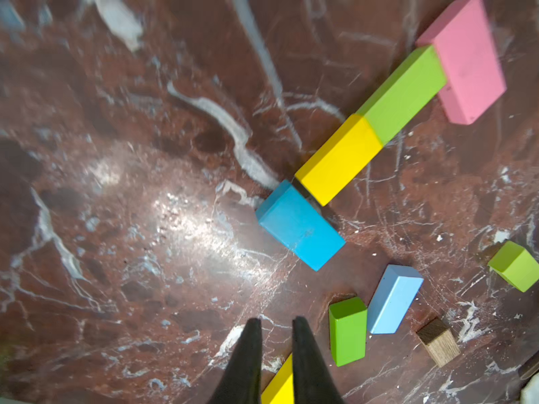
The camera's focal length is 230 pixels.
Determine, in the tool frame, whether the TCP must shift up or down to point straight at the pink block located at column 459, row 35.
Up

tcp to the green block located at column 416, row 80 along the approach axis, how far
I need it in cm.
Roughly 8.2 cm

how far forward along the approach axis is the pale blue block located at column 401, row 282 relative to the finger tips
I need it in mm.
Roughly 76 mm

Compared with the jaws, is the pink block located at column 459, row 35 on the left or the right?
Right

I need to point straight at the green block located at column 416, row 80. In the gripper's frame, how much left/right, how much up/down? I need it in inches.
3.1 in to the right, 3.4 in up

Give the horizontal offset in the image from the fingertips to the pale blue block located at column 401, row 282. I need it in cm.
10.2 cm to the right

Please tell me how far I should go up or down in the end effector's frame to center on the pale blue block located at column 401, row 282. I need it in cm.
5.3 cm down

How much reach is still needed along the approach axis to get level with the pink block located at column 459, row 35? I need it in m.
Roughly 0.085 m

